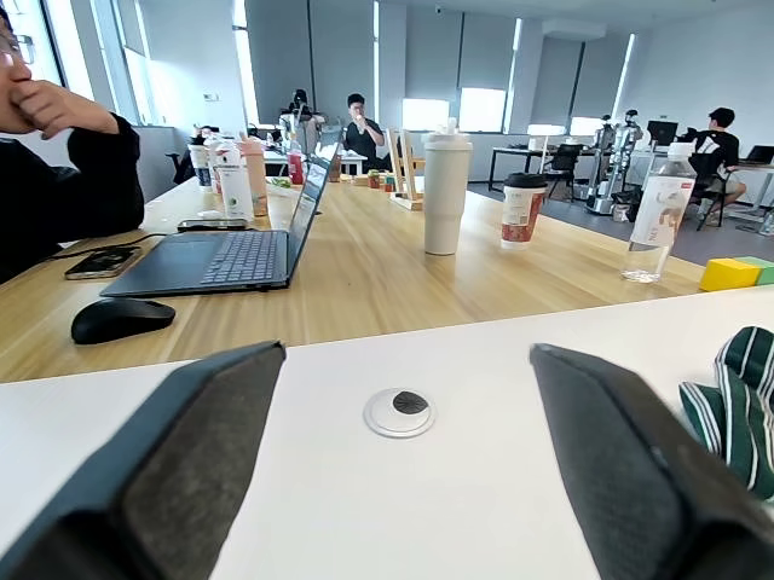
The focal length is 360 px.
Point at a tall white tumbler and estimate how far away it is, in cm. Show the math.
Pixel: (446, 193)
Edge pixels: (423, 186), (465, 188)
Size in pixels = √((465 − 423)² + (188 − 186)²) = 42 px
Actual size ≈ 7.0 cm
Depth = focal length × actual size ÷ size in pixels = 360 × 7.0 ÷ 42 = 60.0 cm
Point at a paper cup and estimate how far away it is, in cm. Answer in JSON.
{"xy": [523, 210], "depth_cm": 64.7}
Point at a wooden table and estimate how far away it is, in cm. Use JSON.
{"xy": [362, 290], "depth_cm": 49.4}
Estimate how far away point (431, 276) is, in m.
0.547
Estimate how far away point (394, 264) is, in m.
0.591
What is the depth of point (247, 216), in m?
0.813
